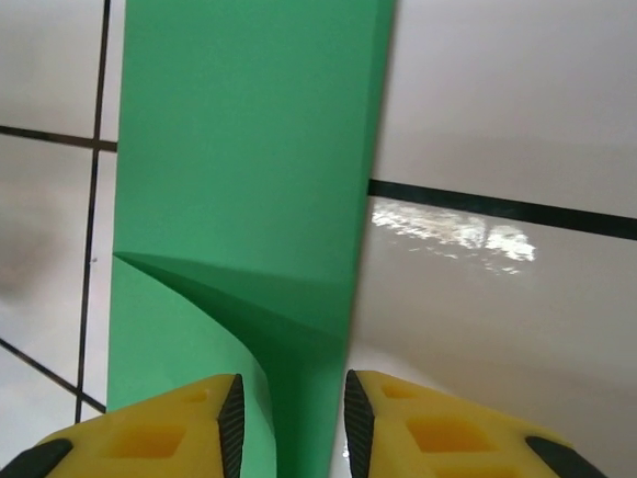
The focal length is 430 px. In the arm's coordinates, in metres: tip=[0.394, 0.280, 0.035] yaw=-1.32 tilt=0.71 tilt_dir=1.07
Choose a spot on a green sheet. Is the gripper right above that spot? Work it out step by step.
Green sheet: pixel (253, 66)
Going straight down, the gripper lands at: (339, 367)
Error right in the image ≈ -0.023 m
Error up in the image ≈ 0.081 m
Image right, in the arm's axes = (cos(yaw), sin(yaw)) = (cos(-1.32), sin(-1.32)) = (0.248, -0.969)
Image up, in the arm's axes = (-sin(yaw), cos(yaw)) = (0.969, 0.248)
Move = error right × image right + error up × image up = -0.023 × (0.248, -0.969) + 0.081 × (0.969, 0.248) = (0.073, 0.042) m
Target = tip + move = (0.394, 0.280) + (0.073, 0.042) = (0.467, 0.322) m
Length of the move = √(0.073² + 0.042²) = 0.084 m
Lined up (within 0.02 m)? 0.084 ≥ 0.02, so no
